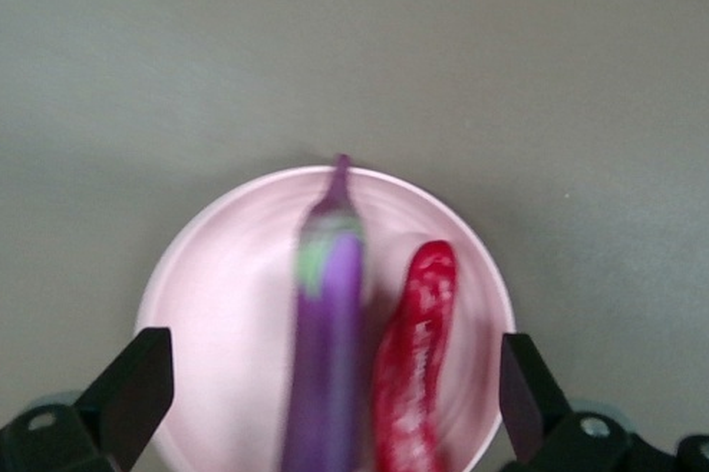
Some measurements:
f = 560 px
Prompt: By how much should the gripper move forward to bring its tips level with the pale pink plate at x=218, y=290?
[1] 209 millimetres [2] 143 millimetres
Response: 2

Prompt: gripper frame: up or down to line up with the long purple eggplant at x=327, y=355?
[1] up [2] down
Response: 2

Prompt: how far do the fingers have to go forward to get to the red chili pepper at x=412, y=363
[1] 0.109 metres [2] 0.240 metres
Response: 1

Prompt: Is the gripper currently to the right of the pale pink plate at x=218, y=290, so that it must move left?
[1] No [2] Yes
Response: 2

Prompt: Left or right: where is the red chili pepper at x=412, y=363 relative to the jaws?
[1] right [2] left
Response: 1

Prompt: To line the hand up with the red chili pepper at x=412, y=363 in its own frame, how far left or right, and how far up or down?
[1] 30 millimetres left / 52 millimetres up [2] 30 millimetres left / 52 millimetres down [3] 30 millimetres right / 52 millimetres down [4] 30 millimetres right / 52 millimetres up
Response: 3

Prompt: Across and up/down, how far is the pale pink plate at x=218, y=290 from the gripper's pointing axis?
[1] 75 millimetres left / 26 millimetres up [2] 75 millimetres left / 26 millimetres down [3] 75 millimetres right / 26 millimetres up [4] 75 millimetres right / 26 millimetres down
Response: 2

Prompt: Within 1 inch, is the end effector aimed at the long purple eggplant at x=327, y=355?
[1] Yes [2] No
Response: 2

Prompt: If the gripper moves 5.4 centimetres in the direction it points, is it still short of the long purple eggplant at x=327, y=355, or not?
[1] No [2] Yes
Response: 2

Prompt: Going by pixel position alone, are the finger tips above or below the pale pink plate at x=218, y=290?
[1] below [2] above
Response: 1

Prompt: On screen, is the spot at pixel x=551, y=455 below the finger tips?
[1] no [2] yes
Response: 2

